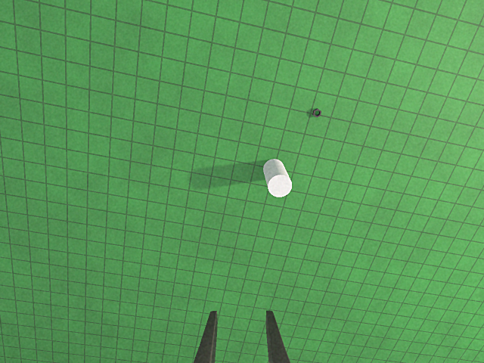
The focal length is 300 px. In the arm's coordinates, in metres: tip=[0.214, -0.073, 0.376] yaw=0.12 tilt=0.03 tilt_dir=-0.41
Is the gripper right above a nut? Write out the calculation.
Nut: at (318, 115)
Spot straight below the gripper: (236, 139)
Gap right in the image ≈ 0.103 m
Gap up in the image ≈ 0.031 m
Image right, in the arm's axes = (cos(yaw), sin(yaw)) = (cos(0.12), sin(0.12)) = (0.993, 0.120)
Image up, in the arm's axes = (-sin(yaw), cos(yaw)) = (-0.120, 0.993)
Move = gap right × image right + gap up × image up = 0.103 × (0.993, 0.120) + 0.031 × (-0.120, 0.993) = (0.099, 0.043) m
New position = tip + move = (0.214, -0.073) + (0.099, 0.043) = (0.313, -0.030) m
Distance to move = √(0.099² + 0.043²) = 0.108 m
Lined up (within 0.02 m)? 0.108 ≥ 0.02, so no
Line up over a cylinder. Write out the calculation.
Cylinder: at (277, 178)
Spot straight below the gripper: (236, 139)
Gap right in the image ≈ 0.047 m
Gap up in the image ≈ -0.031 m
Image right, in the arm's axes = (cos(yaw), sin(yaw)) = (cos(0.12), sin(0.12)) = (0.993, 0.120)
Image up, in the arm's axes = (-sin(yaw), cos(yaw)) = (-0.120, 0.993)
Move = gap right × image right + gap up × image up = 0.047 × (0.993, 0.120) + (-0.031) × (-0.120, 0.993) = (0.050, -0.025) m
New position = tip + move = (0.214, -0.073) + (0.050, -0.025) = (0.264, -0.098) m
Distance to move = √(0.050² + (-0.025)²) = 0.056 m
Lined up before the move (within 0.02 m)? 0.056 ≥ 0.02, so no
